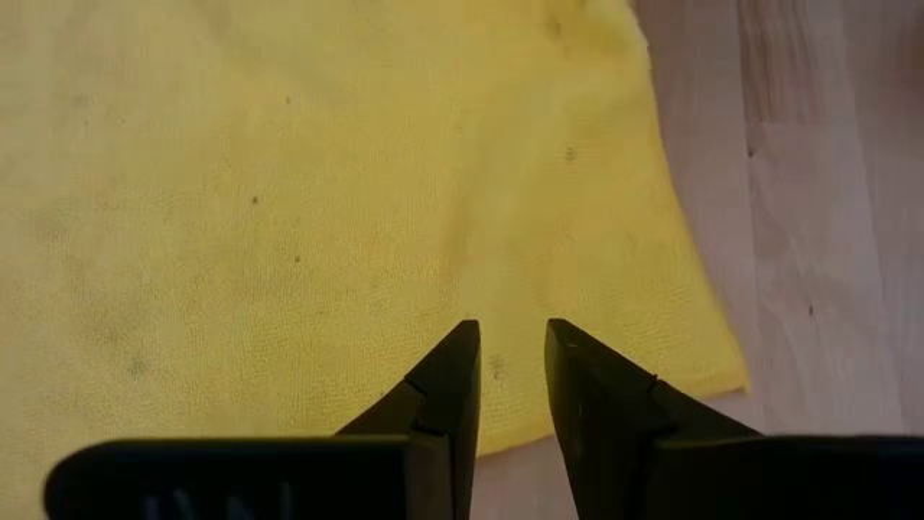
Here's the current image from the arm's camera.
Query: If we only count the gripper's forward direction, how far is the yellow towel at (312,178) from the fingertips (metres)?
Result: 0.112 metres in the pointing direction.
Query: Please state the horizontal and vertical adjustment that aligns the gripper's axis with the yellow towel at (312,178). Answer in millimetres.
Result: Go 79 millimetres to the left and 20 millimetres up.
